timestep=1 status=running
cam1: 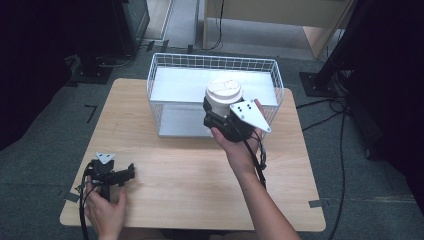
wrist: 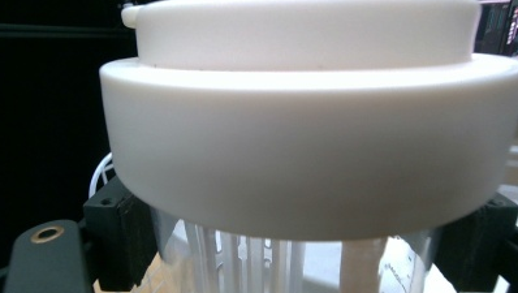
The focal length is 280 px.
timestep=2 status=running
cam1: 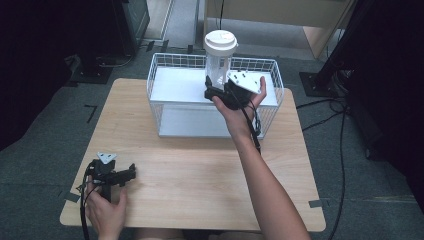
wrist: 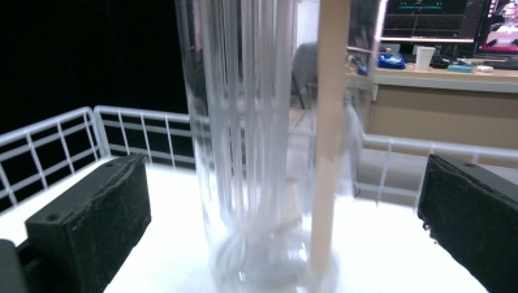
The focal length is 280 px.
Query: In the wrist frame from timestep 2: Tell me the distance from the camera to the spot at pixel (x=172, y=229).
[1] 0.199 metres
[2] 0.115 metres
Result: [1] 0.199 metres
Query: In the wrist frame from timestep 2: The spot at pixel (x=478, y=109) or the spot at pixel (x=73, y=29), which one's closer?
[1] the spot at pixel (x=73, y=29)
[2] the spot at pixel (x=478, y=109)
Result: [1] the spot at pixel (x=73, y=29)
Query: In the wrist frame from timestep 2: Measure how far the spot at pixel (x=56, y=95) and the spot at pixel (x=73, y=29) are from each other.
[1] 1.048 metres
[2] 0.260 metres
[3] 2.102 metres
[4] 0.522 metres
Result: [2] 0.260 metres
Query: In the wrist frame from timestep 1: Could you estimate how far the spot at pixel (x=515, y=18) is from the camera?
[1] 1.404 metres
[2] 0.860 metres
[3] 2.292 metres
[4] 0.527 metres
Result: [1] 1.404 metres
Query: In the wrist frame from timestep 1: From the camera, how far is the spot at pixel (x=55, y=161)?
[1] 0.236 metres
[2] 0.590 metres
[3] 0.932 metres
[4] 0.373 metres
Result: [3] 0.932 metres
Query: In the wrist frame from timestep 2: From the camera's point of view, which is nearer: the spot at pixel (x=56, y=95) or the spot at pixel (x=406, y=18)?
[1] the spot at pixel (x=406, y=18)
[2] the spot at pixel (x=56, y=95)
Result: [2] the spot at pixel (x=56, y=95)
